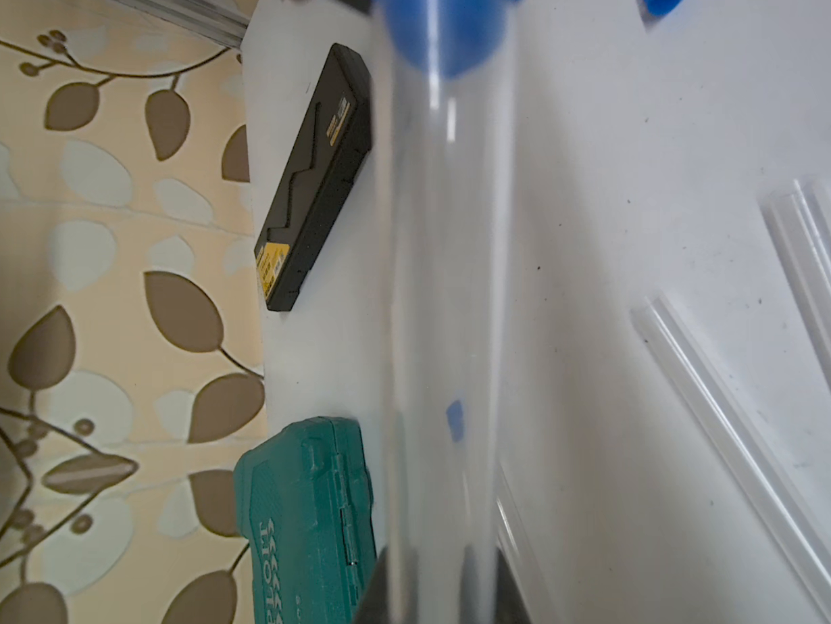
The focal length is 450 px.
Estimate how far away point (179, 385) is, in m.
0.529
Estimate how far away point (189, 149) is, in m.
0.619
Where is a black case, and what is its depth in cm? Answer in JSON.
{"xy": [333, 140], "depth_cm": 37.5}
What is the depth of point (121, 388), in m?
0.494
